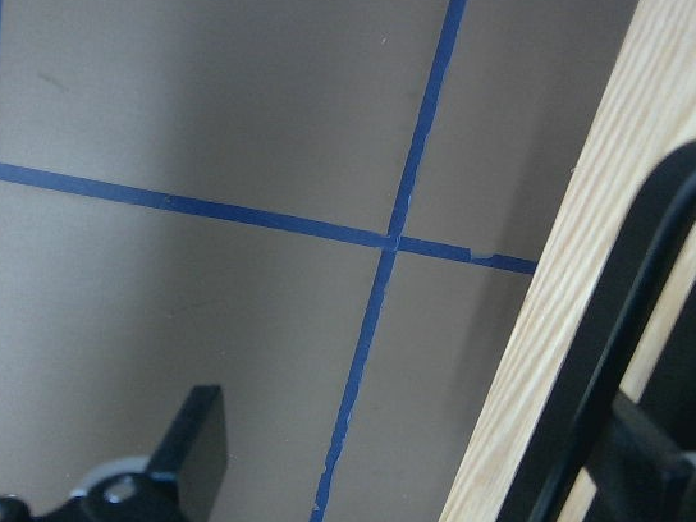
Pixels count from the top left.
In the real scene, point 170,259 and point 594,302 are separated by 0.284 metres, point to point.
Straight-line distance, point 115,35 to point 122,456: 0.264 metres.
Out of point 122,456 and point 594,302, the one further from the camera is point 122,456.
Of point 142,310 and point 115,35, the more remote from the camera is point 142,310.
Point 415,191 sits 0.370 metres from the camera.
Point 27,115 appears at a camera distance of 0.324 metres.
